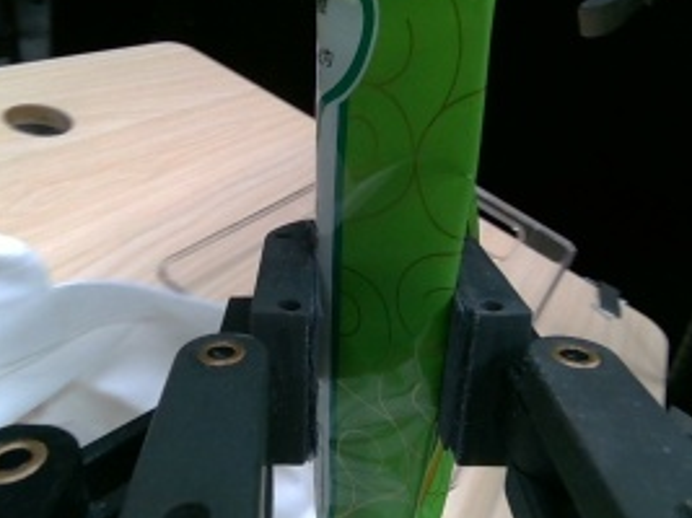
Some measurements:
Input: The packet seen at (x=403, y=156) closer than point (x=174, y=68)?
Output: Yes.
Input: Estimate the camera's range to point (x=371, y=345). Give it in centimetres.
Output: Estimated at 8.8 cm.
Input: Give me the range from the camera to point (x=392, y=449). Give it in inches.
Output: The depth is 3.7 in.
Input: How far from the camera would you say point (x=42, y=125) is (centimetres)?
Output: 43.3 cm or so.
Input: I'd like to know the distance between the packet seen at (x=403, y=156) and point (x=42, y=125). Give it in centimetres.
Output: ~44.1 cm
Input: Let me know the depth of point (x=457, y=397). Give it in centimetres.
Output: 8.8 cm from the camera.
